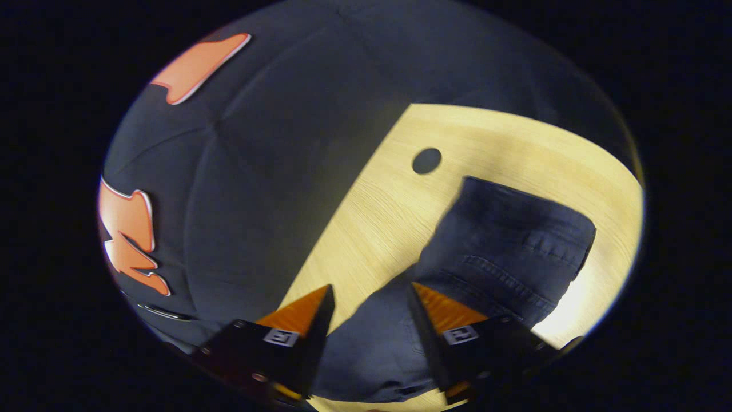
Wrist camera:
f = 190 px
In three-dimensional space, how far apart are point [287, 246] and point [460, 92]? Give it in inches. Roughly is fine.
The vector from point [287, 246] to point [460, 92] has a length of 24 inches.
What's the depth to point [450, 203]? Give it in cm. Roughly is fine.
The distance from the camera to point [450, 203] is 23 centimetres.
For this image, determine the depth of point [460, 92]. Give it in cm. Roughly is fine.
The range from the camera to point [460, 92] is 33 centimetres.
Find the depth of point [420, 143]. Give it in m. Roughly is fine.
Point [420, 143] appears at a camera distance of 0.31 metres.
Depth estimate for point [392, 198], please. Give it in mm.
The range from the camera to point [392, 198] is 319 millimetres.
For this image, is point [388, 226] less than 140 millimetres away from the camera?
no
